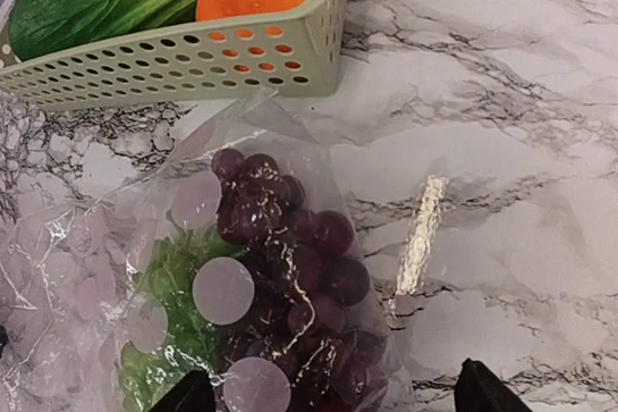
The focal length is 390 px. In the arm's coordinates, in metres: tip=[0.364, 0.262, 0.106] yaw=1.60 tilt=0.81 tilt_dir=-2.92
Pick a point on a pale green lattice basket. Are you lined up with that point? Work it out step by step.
Pale green lattice basket: at (288, 50)
Where the gripper would land, going straight down: (356, 369)
Error right in the image ≈ -0.031 m
Error up in the image ≈ 0.145 m
Image right, in the arm's axes = (cos(yaw), sin(yaw)) = (cos(1.60), sin(1.60)) = (-0.029, 1.000)
Image up, in the arm's axes = (-sin(yaw), cos(yaw)) = (-1.000, -0.029)
Move = error right × image right + error up × image up = -0.031 × (-0.029, 1.000) + 0.145 × (-1.000, -0.029) = (-0.144, -0.035) m
Target = tip + move = (0.364, 0.262) + (-0.144, -0.035) = (0.220, 0.227) m
Distance to move = √((-0.144)² + (-0.035)²) = 0.148 m
Lined up (within 0.02 m)? 0.148 ≥ 0.02, so no
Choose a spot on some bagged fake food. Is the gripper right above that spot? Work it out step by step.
Bagged fake food: at (220, 268)
Where the gripper would land, going straight down: (356, 369)
Error right in the image ≈ -0.050 m
Error up in the image ≈ 0.037 m
Image right, in the arm's axes = (cos(yaw), sin(yaw)) = (cos(1.60), sin(1.60)) = (-0.029, 1.000)
Image up, in the arm's axes = (-sin(yaw), cos(yaw)) = (-1.000, -0.029)
Move = error right × image right + error up × image up = -0.050 × (-0.029, 1.000) + 0.037 × (-1.000, -0.029) = (-0.036, -0.051) m
Target = tip + move = (0.364, 0.262) + (-0.036, -0.051) = (0.328, 0.211) m
Distance to move = √((-0.036)² + (-0.051)²) = 0.062 m
Lined up (within 0.02 m)? 0.062 ≥ 0.02, so no
